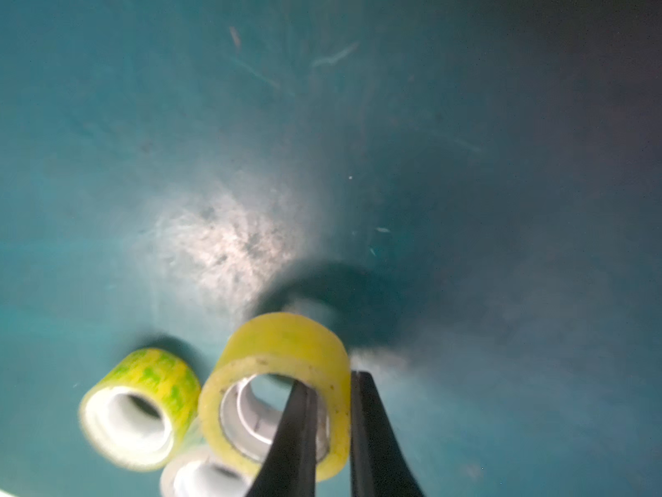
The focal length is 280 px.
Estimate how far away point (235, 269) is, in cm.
10.4
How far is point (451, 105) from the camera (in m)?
0.08
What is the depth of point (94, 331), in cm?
11.7
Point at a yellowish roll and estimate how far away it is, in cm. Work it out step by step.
Position in the image: (137, 411)
Edges: (108, 374), (180, 446)
Apparent span = √((180 - 108)² + (446 - 374)²) = 102 px
Actual span ≈ 3.8 cm
Depth = focal length × actual span / apparent span = 280 × 3.8 / 102 = 10.4 cm
